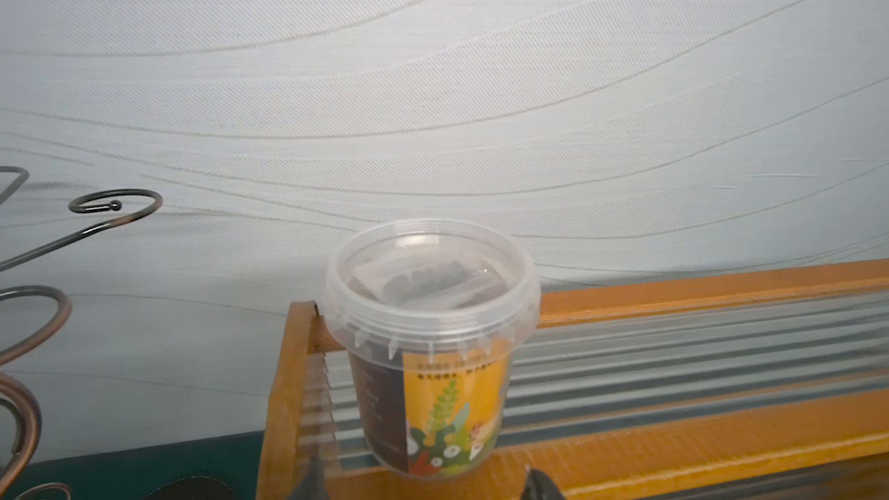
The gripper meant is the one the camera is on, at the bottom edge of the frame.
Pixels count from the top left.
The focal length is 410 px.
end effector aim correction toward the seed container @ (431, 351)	1 millimetre right and 17 millimetres up
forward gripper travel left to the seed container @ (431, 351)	27 millimetres
